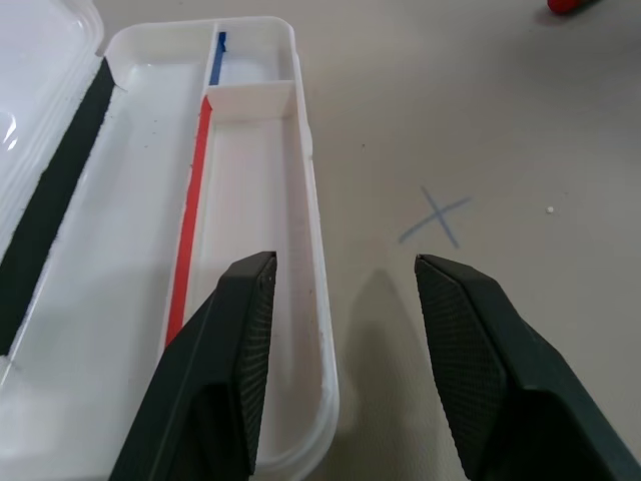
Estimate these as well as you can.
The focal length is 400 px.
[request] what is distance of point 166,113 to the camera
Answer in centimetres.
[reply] Roughly 17.6 centimetres from the viewpoint.
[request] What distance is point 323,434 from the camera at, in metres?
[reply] Maybe 0.087 metres.
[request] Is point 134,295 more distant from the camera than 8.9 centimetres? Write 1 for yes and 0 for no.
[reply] 1
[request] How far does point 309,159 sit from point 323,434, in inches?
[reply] Around 3.6 inches, point to point.
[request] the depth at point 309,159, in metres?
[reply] 0.143 metres.
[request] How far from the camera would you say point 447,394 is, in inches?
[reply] Estimated at 3.5 inches.
